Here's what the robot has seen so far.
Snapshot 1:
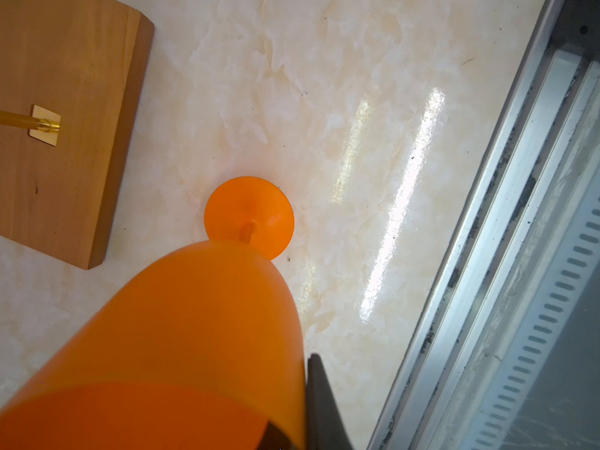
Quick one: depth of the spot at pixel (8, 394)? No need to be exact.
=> around 293 mm
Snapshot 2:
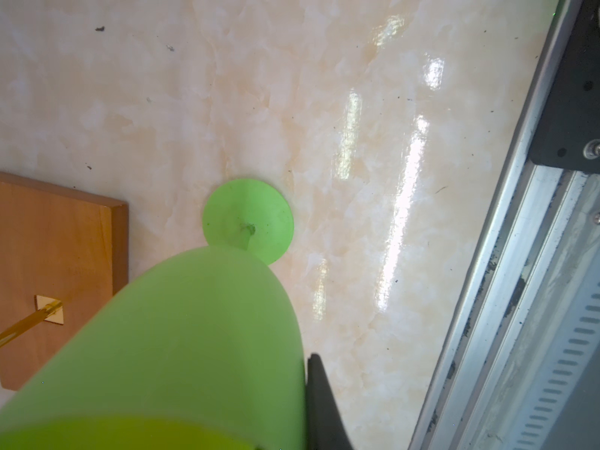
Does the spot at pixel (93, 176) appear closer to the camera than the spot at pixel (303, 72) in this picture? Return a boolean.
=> false
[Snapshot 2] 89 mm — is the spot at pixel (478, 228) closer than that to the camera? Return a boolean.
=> false
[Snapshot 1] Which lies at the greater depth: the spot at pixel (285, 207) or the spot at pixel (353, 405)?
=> the spot at pixel (353, 405)
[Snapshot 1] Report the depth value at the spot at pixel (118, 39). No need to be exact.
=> around 200 mm
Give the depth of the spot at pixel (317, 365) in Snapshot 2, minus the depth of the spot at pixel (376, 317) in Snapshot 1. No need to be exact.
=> -167 mm
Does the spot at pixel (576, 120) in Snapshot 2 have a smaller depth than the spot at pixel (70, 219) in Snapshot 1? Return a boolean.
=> true
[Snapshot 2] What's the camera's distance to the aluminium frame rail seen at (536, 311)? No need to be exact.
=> around 221 mm
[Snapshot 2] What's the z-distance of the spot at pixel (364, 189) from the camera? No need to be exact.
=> around 203 mm
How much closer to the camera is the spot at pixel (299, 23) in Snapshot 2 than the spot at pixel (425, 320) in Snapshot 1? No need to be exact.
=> 73 mm
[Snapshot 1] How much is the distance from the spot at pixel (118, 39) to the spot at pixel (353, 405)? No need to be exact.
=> around 384 mm
